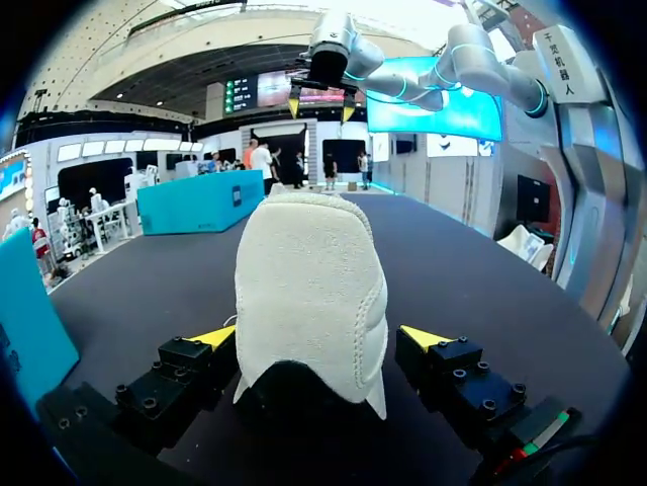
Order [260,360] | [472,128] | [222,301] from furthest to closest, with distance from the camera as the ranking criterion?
1. [472,128]
2. [222,301]
3. [260,360]

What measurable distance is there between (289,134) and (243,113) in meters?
1.65

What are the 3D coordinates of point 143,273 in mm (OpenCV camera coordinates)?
(-297, 43, 262)

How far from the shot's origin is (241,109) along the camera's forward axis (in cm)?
488.1

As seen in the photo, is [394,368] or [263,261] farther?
[394,368]

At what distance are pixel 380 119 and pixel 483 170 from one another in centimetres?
243.7

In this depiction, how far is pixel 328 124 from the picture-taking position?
555.2cm

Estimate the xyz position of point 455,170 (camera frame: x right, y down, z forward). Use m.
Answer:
(2.538, -1.469, 3.296)

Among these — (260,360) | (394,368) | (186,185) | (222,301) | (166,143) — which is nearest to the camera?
(260,360)

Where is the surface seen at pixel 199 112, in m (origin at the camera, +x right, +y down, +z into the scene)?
(-3.846, -4.258, 4.938)

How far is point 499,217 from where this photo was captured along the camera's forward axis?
1.38 meters

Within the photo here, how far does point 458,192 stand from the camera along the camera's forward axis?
3296mm

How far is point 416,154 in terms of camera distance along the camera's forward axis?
4.48 m

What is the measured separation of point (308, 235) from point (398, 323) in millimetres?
159

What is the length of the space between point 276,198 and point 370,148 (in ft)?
21.88

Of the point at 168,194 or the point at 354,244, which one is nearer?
the point at 354,244

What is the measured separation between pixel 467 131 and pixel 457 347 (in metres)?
1.56

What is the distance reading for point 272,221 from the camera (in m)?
0.06

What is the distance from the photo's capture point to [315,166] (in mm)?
6141

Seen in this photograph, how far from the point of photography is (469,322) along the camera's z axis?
0.547 ft

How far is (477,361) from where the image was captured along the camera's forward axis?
0.06 metres

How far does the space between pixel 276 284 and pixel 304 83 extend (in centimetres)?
43.0

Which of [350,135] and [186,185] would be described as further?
[350,135]
